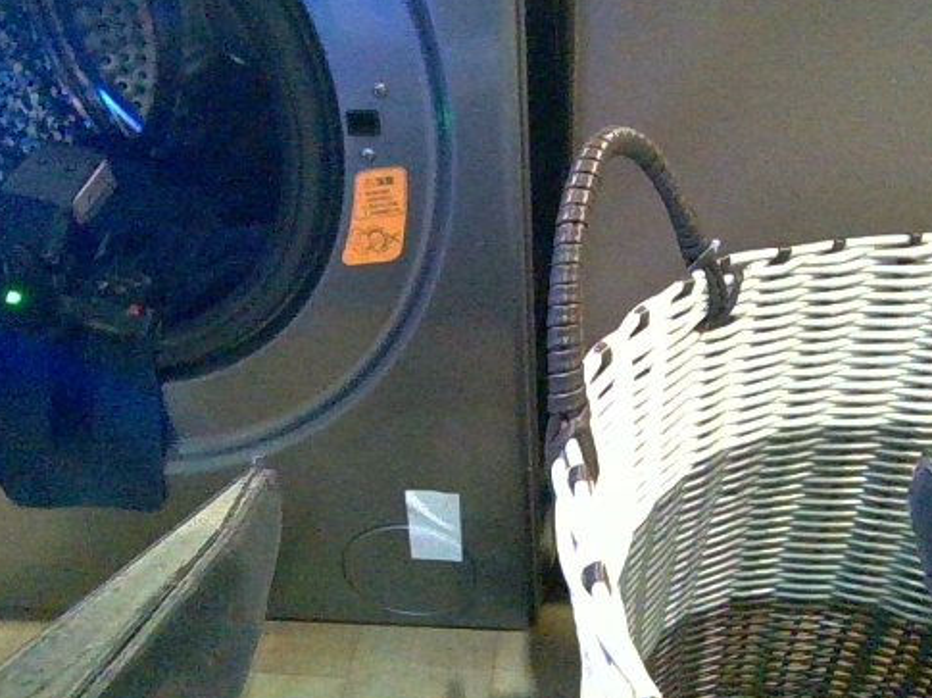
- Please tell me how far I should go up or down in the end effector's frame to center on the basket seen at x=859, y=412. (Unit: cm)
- 20.5cm down
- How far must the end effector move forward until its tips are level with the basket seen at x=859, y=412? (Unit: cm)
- 27.6cm
